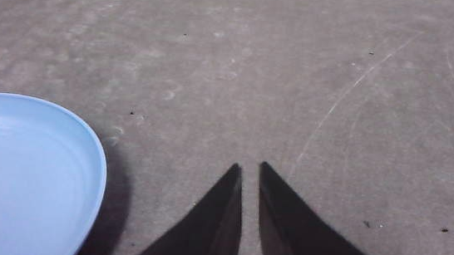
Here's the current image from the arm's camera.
Give the horizontal offset in the image from the fingertips to the plate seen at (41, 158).
Answer: Left by 149 mm
Looking down the gripper's axis, how far ahead of the tips is the plate?
Answer: Approximately 128 mm
